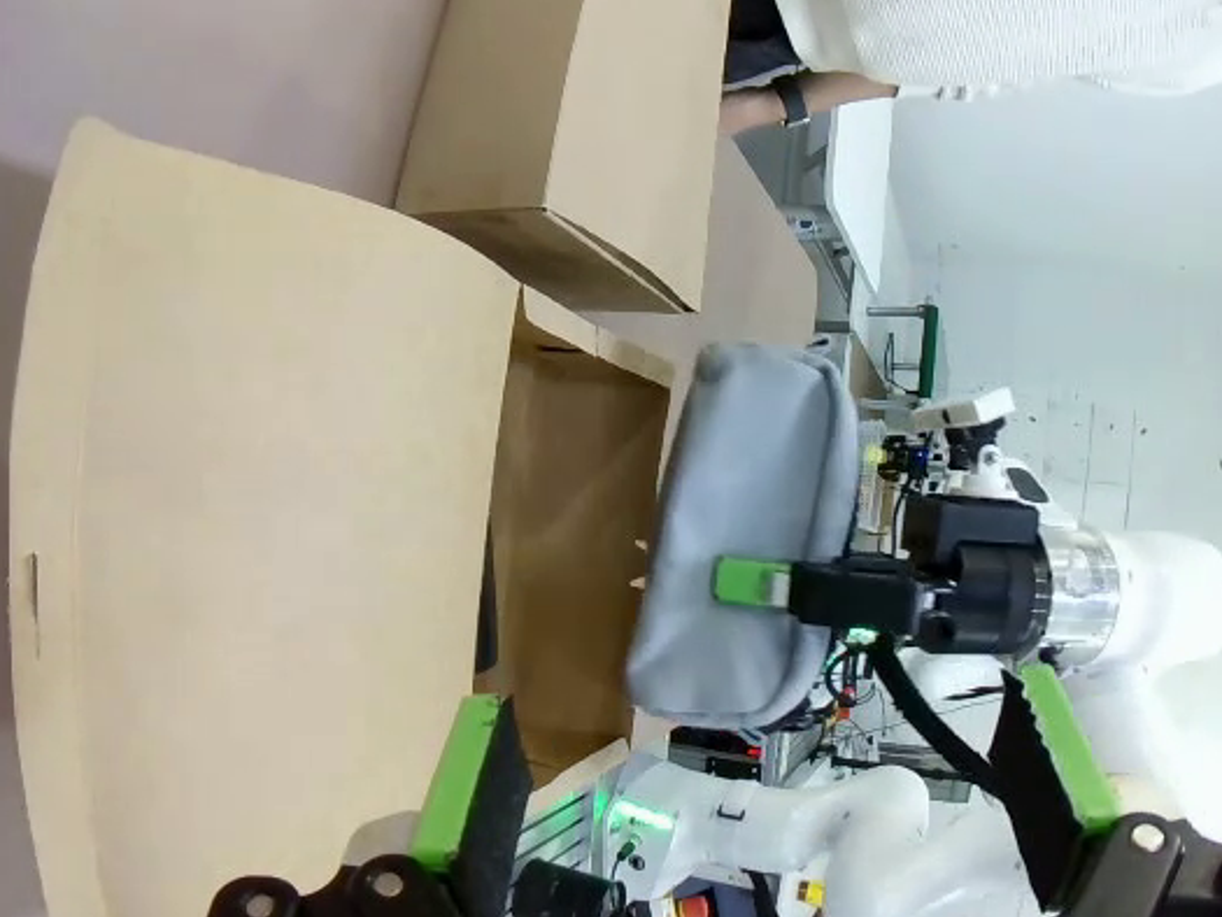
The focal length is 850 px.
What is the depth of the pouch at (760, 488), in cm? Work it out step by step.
True size ≈ 19.7 cm
Opposite edges: (713, 727), (789, 348)
Size in the image = sqrt((789 - 713)^2 + (727 - 348)^2) = 387 px
Distance from the camera = focal length * true size / size in the image = 850 * 19.7 / 387 = 43.3 cm
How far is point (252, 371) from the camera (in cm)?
20.9
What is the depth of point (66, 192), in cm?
14.5
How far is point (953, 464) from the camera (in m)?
0.478
